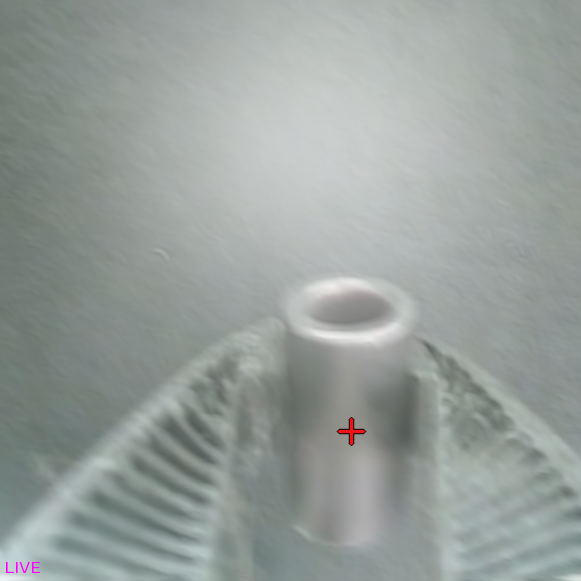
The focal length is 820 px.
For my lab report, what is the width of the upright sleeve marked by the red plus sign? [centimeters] approx. 2.0 centimeters
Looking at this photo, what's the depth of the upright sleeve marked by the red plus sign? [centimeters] approx. 12.3 centimeters
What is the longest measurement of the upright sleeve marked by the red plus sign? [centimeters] approx. 4.3 centimeters
